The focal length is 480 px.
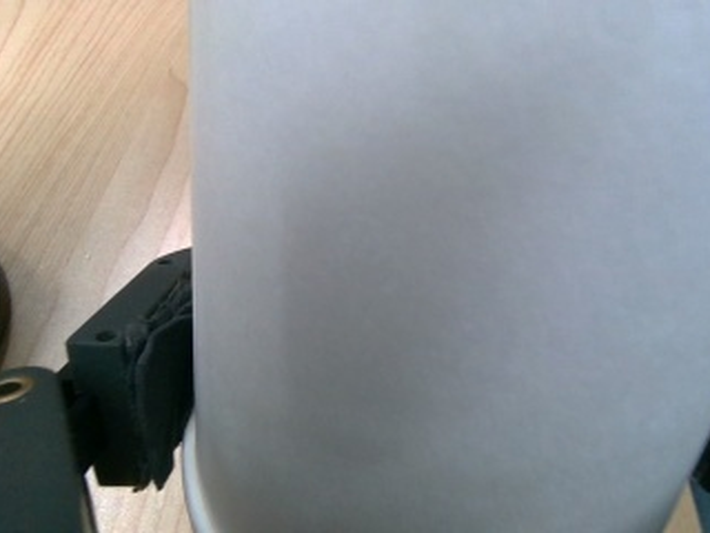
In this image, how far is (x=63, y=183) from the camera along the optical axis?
0.668 ft

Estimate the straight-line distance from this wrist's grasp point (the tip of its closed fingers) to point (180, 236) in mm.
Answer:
124

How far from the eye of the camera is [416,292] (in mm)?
47

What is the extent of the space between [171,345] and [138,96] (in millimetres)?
209

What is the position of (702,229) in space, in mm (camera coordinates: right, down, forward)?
(33, -3, 45)

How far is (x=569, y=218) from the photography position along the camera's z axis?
4.4cm

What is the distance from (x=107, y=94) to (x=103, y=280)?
0.352 ft

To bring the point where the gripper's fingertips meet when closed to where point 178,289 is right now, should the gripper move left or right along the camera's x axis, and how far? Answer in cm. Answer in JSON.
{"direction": "left", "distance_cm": 3.9}

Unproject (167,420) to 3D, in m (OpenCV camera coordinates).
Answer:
(-0.029, 0.024, 0.075)

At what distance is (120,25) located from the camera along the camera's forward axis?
10.41 inches

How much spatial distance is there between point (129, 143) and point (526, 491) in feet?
0.737

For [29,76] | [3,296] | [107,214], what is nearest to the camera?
[3,296]

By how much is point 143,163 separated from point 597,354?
0.708 ft

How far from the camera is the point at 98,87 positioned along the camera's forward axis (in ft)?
0.776

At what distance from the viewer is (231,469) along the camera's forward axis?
6.7cm

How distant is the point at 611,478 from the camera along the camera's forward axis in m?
0.058

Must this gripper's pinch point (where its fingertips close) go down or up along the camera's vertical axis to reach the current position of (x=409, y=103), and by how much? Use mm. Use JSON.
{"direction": "up", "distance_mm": 21}

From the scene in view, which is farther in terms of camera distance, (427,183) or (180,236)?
(180,236)

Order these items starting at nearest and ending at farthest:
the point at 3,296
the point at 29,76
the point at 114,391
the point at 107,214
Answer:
the point at 114,391
the point at 3,296
the point at 107,214
the point at 29,76

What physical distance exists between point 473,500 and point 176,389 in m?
0.047

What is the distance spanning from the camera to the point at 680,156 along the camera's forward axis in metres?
0.042

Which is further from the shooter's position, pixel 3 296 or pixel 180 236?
pixel 180 236

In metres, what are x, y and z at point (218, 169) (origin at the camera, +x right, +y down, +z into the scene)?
(-0.015, -0.011, 0.053)

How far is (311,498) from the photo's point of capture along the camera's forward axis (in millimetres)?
61

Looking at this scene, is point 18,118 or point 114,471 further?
point 18,118

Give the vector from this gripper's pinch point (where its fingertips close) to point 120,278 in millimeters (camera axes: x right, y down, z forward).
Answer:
(-101, -2, 74)
